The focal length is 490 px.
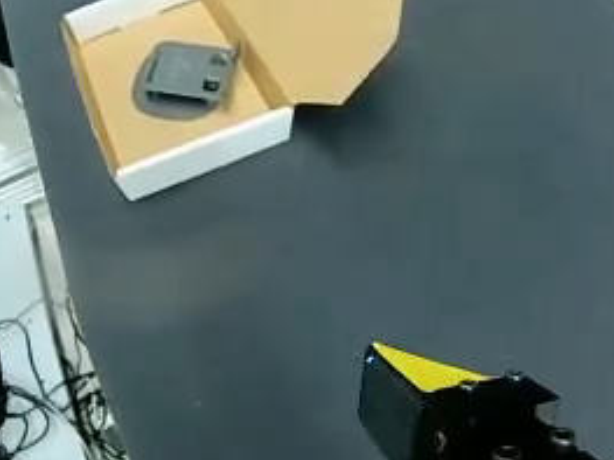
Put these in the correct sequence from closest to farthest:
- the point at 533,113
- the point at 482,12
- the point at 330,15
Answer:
the point at 330,15
the point at 533,113
the point at 482,12

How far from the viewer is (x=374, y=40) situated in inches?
12.66

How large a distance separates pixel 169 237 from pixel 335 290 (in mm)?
129

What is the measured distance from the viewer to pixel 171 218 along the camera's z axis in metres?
0.36

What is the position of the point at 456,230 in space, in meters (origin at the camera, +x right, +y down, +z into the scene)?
(0.118, 0.002, 0.375)

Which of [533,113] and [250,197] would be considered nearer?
[250,197]

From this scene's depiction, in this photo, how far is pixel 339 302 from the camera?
35.0 centimetres

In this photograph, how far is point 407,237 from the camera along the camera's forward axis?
371mm

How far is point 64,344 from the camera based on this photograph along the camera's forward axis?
978 mm

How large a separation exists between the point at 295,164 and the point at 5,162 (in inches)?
43.78

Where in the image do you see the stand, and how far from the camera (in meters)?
[187,78], 0.396 meters

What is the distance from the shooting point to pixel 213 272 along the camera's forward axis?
1.154ft

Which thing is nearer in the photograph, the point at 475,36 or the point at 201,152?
the point at 201,152

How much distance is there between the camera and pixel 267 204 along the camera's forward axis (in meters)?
0.37

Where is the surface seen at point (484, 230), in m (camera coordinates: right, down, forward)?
(0.143, 0.002, 0.376)

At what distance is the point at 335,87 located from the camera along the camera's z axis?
0.35 m

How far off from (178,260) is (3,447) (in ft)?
2.82

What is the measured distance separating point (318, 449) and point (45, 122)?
357mm
